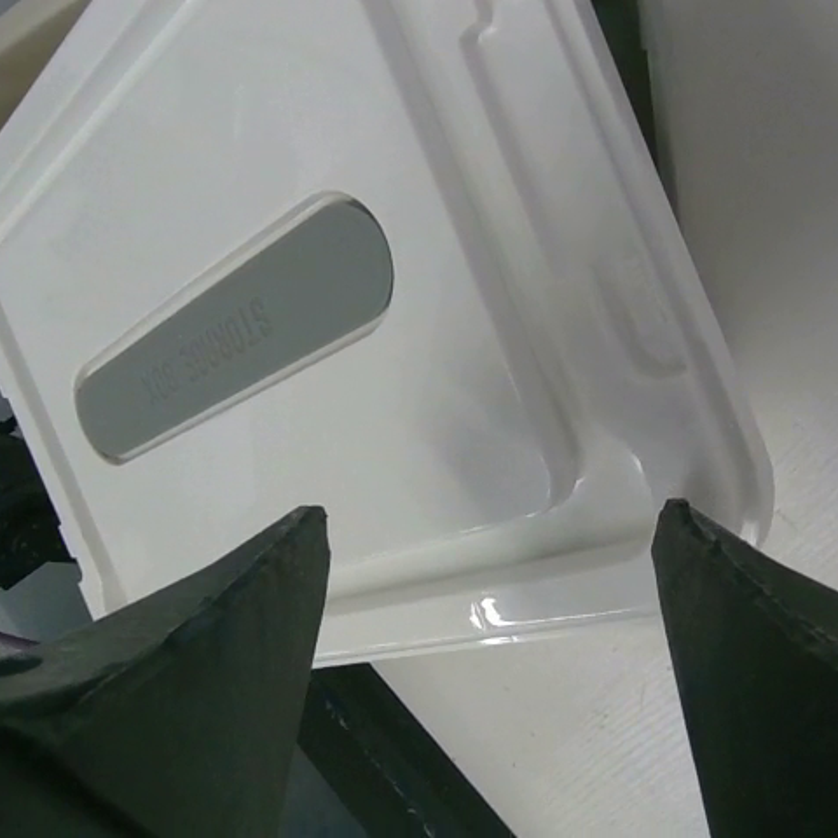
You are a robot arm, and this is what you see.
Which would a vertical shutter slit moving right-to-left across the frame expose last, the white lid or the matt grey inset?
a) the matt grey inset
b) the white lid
a
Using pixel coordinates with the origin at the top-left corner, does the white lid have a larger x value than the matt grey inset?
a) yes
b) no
a
